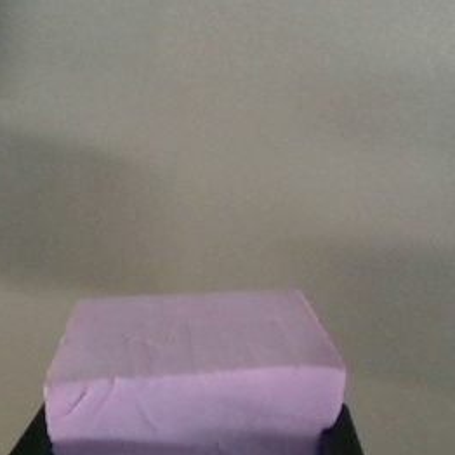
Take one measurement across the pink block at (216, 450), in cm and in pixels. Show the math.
Actual size ≈ 5.4 cm
Edges: (54, 450), (316, 450)
Size in pixels = 316 − 54 = 262 px
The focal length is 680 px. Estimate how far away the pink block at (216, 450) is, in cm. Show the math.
Depth = focal length × actual size / size in pixels = 680 × 5.4 / 262 = 14.0 cm
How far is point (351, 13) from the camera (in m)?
0.29
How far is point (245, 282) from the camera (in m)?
0.33
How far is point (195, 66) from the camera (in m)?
0.30
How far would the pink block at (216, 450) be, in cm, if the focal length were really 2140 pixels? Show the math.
Depth = focal length × actual size / size in pixels = 2140 × 5.4 / 262 = 44.1 cm
